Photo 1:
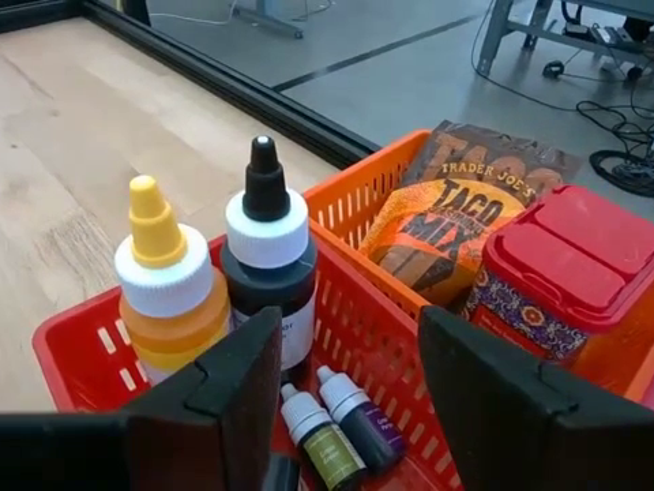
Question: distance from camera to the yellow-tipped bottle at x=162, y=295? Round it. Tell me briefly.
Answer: Maybe 12 cm.

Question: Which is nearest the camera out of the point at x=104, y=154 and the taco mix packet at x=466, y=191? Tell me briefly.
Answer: I'd say the taco mix packet at x=466, y=191.

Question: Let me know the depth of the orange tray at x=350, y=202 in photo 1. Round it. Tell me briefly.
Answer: Roughly 23 cm.

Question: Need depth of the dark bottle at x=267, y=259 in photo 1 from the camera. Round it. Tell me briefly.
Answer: I'd estimate 14 cm.

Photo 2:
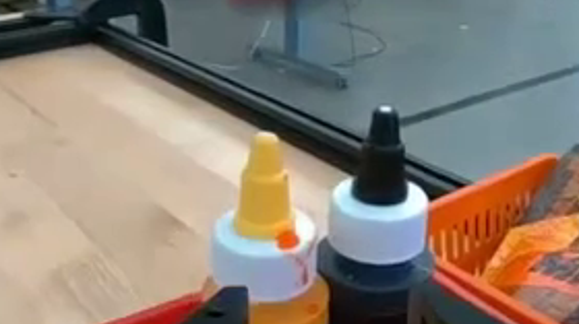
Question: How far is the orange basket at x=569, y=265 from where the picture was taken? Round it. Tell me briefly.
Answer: Around 25 cm.

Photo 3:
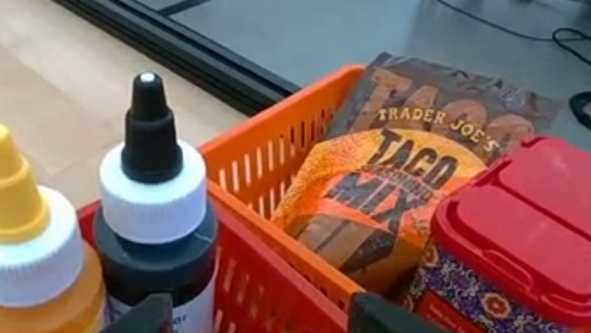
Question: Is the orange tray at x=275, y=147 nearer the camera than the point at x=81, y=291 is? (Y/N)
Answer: N

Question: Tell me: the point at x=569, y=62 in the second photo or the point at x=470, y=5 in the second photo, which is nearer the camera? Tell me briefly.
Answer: That's the point at x=569, y=62 in the second photo.

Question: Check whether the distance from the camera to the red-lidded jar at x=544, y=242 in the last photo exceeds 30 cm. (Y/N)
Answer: N

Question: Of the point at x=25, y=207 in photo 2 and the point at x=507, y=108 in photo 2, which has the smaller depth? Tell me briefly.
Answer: The nearer one is the point at x=25, y=207 in photo 2.

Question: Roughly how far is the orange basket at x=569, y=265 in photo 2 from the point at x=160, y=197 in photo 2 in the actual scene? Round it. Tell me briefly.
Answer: The distance is about 23 cm.

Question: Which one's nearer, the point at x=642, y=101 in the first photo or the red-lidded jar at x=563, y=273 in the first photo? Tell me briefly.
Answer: The red-lidded jar at x=563, y=273 in the first photo, it seems.

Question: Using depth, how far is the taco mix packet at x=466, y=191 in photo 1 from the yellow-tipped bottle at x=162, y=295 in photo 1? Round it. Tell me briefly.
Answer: About 18 cm, straight-line.

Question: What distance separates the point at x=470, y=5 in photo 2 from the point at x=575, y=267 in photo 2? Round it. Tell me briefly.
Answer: About 453 cm.

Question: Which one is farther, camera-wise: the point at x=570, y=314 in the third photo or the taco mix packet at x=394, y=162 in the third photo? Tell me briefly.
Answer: My answer is the taco mix packet at x=394, y=162 in the third photo.

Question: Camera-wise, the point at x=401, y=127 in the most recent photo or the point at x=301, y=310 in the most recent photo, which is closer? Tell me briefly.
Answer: Pretty sure it's the point at x=301, y=310 in the most recent photo.

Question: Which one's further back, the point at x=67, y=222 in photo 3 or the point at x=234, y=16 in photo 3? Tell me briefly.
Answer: That would be the point at x=234, y=16 in photo 3.

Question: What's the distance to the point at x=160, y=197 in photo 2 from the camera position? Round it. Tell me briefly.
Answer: 39 cm from the camera.

